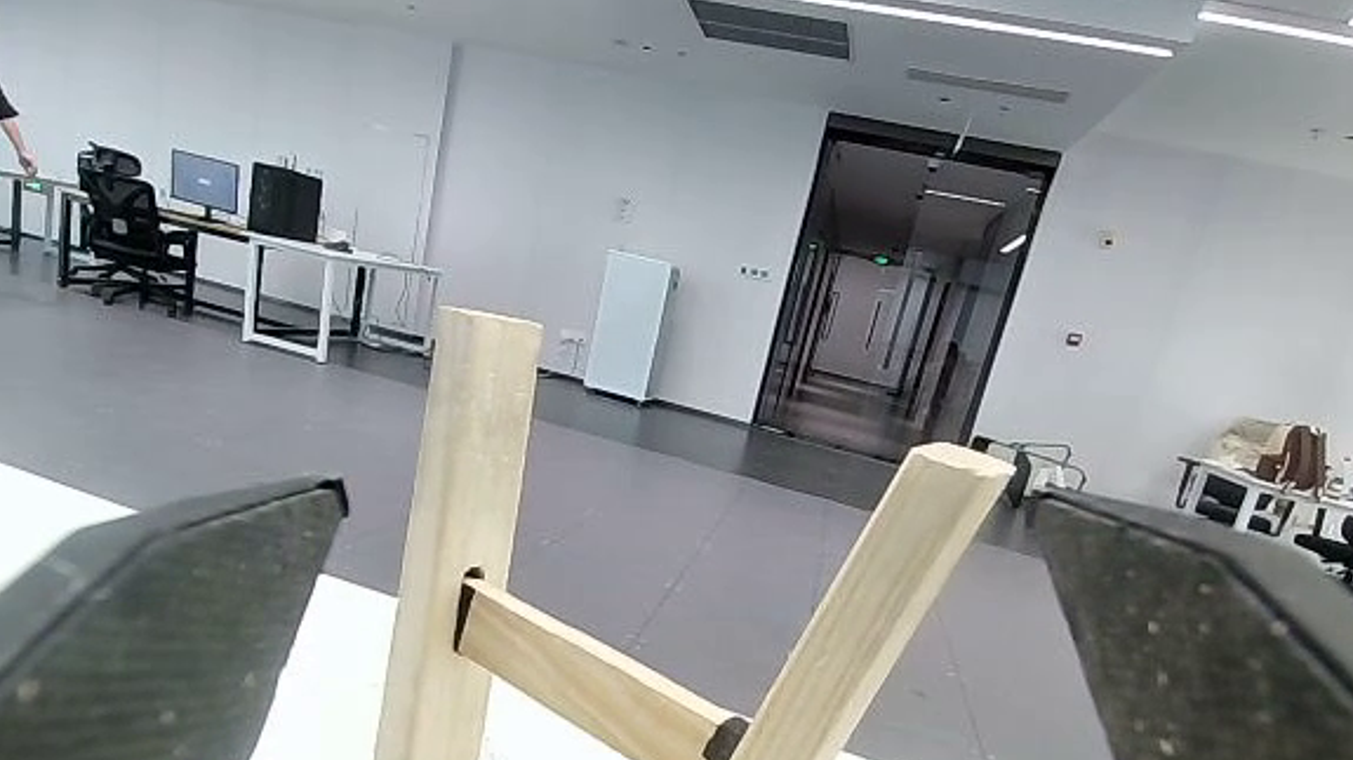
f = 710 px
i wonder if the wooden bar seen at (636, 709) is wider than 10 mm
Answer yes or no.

Yes

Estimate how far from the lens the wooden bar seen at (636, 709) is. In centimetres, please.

21.6 cm

